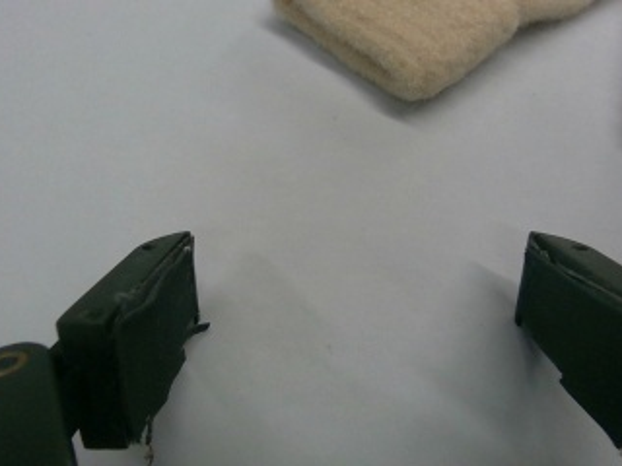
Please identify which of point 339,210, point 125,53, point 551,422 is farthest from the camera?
point 125,53

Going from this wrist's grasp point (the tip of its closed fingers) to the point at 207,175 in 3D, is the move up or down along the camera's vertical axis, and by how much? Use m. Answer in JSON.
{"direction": "up", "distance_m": 0.024}

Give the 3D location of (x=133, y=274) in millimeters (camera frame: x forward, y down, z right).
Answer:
(73, 7, -30)

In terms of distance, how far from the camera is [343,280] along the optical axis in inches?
4.39

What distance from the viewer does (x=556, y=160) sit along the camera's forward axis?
0.130 metres

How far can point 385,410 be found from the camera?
0.096 metres

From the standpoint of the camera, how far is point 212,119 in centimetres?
13.9

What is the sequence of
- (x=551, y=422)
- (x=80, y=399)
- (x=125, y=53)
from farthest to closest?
(x=125, y=53), (x=551, y=422), (x=80, y=399)

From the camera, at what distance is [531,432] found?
3.70 inches

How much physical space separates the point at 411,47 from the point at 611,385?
104 millimetres

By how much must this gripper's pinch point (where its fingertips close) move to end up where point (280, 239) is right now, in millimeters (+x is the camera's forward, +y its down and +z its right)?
(5, -5, -20)

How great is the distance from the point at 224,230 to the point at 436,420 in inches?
2.85

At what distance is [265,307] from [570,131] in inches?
4.46

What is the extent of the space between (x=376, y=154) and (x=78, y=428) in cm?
10.2

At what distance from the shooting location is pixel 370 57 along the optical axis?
135mm

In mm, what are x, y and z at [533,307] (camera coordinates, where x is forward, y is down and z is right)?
(84, 15, 45)

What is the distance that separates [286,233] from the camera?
118mm

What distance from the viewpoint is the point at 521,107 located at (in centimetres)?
14.0

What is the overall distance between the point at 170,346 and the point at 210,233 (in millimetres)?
46

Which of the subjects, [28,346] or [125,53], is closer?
[28,346]

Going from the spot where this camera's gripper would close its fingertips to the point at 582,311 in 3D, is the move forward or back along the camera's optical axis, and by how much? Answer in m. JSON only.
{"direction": "back", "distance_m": 0.042}

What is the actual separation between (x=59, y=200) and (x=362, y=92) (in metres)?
0.101

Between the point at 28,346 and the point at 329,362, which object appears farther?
the point at 329,362

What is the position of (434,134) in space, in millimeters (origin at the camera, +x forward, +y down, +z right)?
(134, -32, 40)

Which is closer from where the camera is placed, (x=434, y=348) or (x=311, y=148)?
(x=434, y=348)

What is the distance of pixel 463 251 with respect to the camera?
115 mm

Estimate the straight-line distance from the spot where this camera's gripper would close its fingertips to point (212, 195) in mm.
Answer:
46
